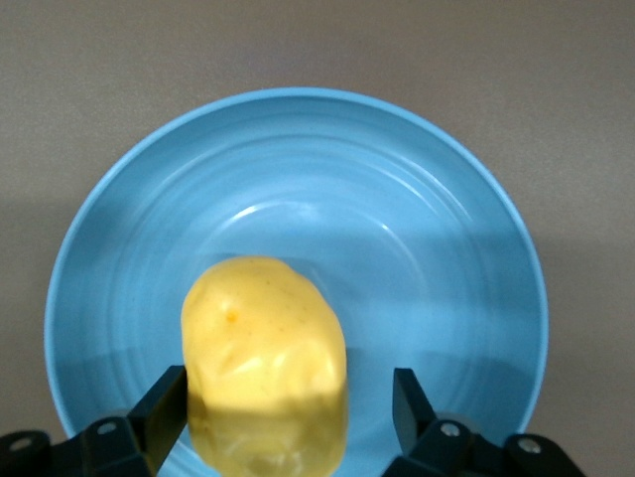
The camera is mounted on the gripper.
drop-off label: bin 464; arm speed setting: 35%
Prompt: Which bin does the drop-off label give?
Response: The drop-off label gives bin 464.

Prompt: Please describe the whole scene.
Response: A smooth, yellow, rounded object that looks like a potato is in or above a round blue plate. The plate sits on a plain greyish-brown surface, and black gripper fingers reach in from the bottom of the view. A shadow falls across the lower part of the scene.

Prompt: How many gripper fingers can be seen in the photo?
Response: Two gripper fingers can be seen.

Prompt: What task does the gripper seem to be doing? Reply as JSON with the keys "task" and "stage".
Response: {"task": "picking up an item from a dish or placing it there", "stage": "the item is between the open gripper fingers"}

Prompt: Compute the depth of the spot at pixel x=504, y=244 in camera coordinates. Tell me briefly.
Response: Somewhere near 16.0 centimeters.

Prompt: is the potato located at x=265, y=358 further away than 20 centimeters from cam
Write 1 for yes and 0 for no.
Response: 0

